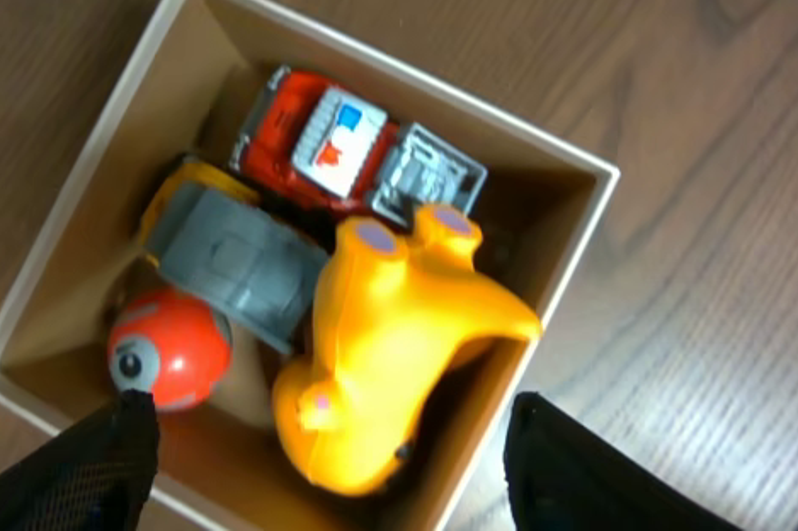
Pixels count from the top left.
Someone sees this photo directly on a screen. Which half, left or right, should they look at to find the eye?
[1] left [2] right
[1]
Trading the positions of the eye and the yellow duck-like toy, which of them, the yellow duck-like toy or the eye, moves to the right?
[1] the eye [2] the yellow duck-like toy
[1]
